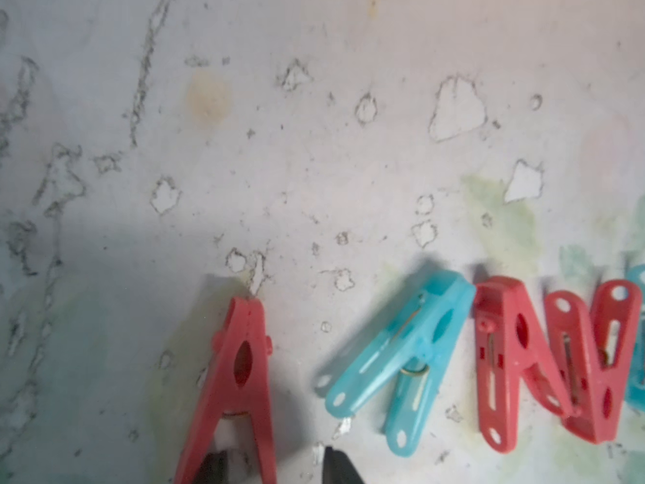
Query: What is the remaining forward travel for the fingers to reach the red clothespin at pixel (514, 352)? In inches, please. Tell me briefly.
Result: 0.8 inches more.
Query: Estimate depth: the teal clothespin at pixel (409, 350). In inches, please. Tell me briefly.
Result: Its depth is about 3.9 inches.
Query: Please say whether the teal clothespin at pixel (409, 350) lies to the right of the robot's hand. (yes/no)
Result: Yes.
Query: am I lined up on the red clothespin at pixel (514, 352) to within 2 inches
(yes/no)
Result: No.
